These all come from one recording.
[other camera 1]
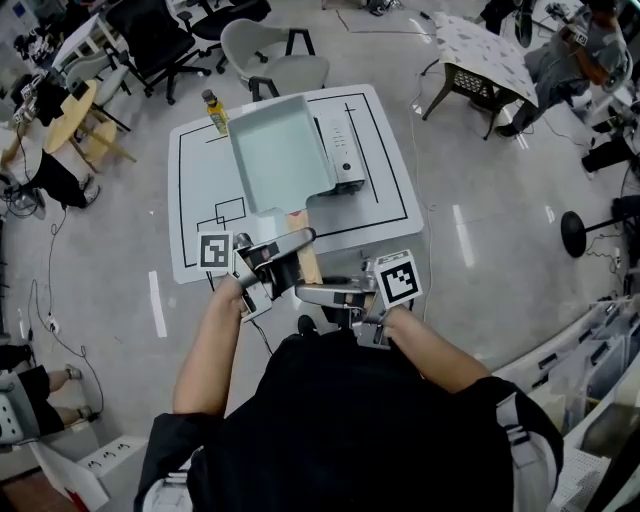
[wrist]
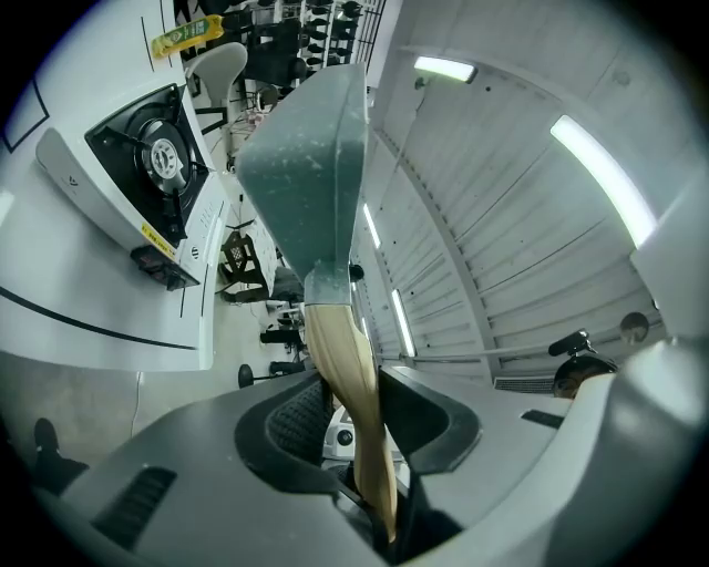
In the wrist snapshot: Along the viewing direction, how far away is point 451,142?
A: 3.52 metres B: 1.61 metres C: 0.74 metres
B
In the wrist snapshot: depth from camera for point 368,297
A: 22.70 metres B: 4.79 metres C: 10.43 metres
B
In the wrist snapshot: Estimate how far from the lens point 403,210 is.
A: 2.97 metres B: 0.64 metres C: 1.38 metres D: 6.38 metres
A
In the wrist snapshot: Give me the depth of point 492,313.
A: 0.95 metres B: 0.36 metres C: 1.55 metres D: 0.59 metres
C
